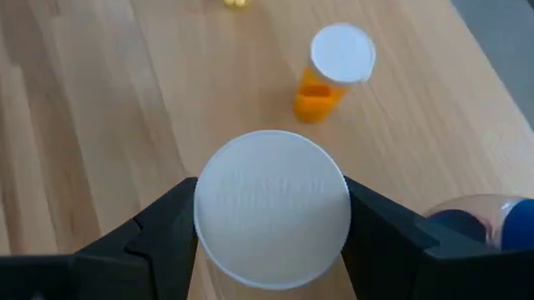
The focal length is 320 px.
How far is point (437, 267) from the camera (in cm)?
5.6
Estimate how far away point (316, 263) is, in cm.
8.6
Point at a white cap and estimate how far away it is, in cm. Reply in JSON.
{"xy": [272, 207], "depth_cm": 9.0}
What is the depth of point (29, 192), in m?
0.319
